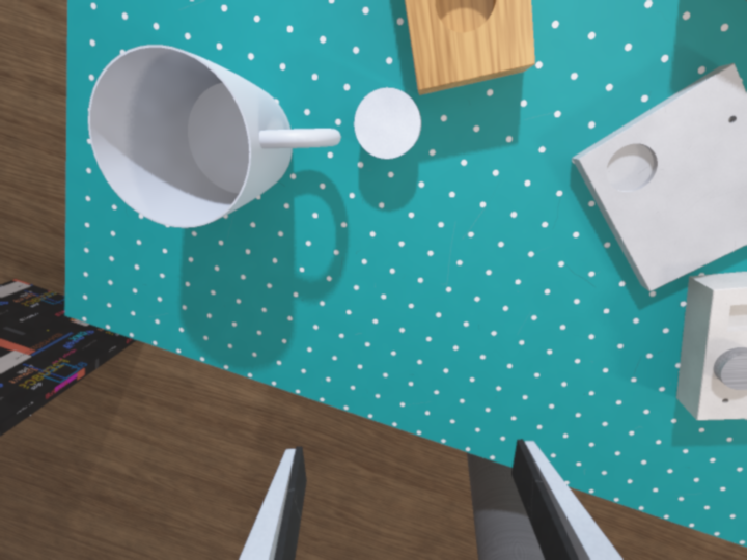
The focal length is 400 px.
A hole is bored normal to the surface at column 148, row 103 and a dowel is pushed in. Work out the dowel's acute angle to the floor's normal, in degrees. 85 deg
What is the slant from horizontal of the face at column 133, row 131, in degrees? 86 deg
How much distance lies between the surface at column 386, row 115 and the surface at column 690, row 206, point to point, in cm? 21.0 centimeters
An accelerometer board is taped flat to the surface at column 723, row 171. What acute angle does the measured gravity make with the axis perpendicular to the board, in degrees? 0 deg
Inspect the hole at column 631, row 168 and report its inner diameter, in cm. 3.1 centimeters
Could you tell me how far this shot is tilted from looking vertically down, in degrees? 21 deg
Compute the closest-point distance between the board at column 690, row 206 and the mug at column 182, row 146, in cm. 15.7 centimeters
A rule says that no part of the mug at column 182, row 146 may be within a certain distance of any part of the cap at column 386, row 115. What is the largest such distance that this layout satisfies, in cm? 1.2 centimeters
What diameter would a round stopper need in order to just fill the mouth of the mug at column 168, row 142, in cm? 9.2 centimeters
